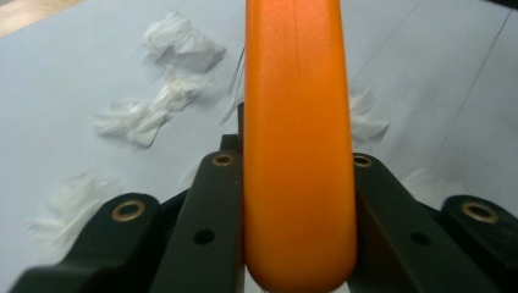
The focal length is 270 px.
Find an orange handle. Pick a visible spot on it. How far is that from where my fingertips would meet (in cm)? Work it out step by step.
Where the fingertips would meet: at (270, 135), depth ≈ 10.8 cm
Orange handle: at (299, 180), depth ≈ 6.5 cm
Forward = object depth − fingertip depth = 6.5 − 10.8 = -4.3 cm
Right of the fingertips ≈ 0.5 cm
Down from the fingertips ≈ 1.3 cm
Straight-line distance = √(forward² + right² + down²) = √((-4.3)² + 0.5² + 1.3²) = 4.5 cm
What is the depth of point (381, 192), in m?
0.069
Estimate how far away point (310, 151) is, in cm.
6.7
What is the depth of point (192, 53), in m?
0.233
